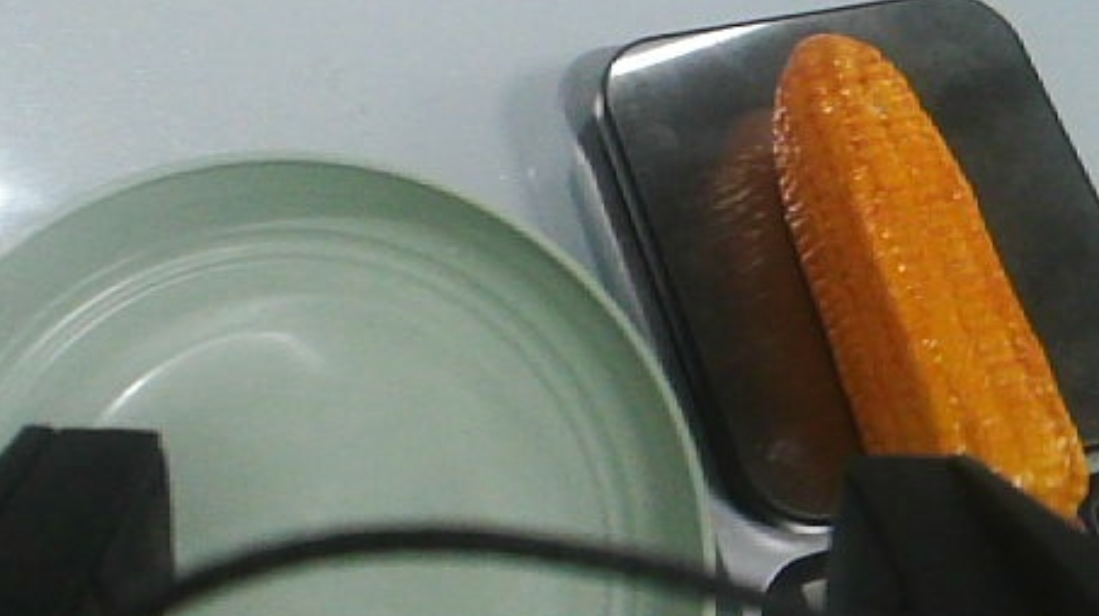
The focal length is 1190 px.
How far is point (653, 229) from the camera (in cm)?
31.6
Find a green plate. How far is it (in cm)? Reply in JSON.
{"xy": [350, 348], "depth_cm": 31.8}
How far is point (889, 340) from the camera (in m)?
0.281
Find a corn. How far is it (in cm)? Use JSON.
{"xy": [937, 350], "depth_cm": 27.5}
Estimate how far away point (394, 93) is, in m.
0.362
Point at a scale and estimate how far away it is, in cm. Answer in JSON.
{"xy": [678, 180], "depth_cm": 32.4}
